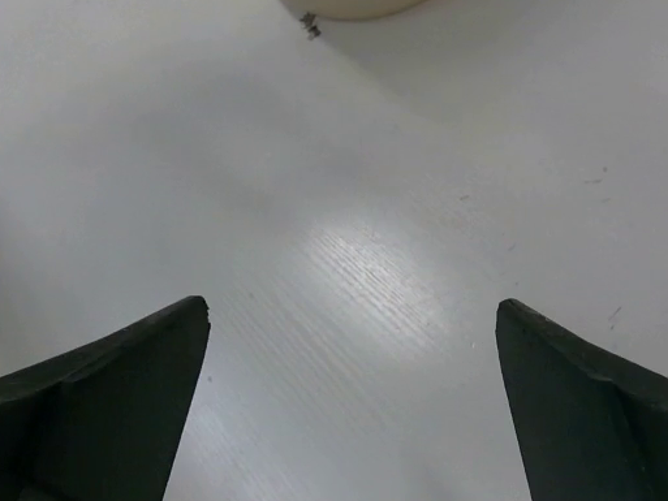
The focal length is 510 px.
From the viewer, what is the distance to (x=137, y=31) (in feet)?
1.611

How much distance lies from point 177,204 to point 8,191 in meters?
0.184

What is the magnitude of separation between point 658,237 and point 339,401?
21.6 centimetres

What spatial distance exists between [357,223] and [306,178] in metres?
0.055

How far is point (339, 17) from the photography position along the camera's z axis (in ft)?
1.342

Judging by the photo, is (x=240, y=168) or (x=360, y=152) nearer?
(x=360, y=152)

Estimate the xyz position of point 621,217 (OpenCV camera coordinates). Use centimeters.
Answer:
(17.5, -2.0, 29.8)

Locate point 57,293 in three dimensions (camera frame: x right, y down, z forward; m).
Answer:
(-0.219, 0.034, 0.420)

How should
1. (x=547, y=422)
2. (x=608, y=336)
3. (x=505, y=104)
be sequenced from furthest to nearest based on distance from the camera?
(x=505, y=104) > (x=608, y=336) > (x=547, y=422)

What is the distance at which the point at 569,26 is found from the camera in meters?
0.349

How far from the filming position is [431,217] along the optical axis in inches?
13.29

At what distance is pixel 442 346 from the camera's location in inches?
12.18

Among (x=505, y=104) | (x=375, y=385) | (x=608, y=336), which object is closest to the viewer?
(x=608, y=336)

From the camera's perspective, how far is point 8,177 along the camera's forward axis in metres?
0.482

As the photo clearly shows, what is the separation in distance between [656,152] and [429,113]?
151mm

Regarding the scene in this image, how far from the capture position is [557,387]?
99 mm

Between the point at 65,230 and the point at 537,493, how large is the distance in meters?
0.429

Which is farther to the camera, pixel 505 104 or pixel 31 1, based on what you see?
pixel 31 1

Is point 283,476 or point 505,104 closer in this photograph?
point 283,476

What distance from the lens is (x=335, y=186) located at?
1.209 ft

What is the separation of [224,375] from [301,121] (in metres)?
0.196

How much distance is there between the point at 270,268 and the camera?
365mm

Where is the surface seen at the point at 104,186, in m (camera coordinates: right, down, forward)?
(-0.191, -0.054, 0.440)
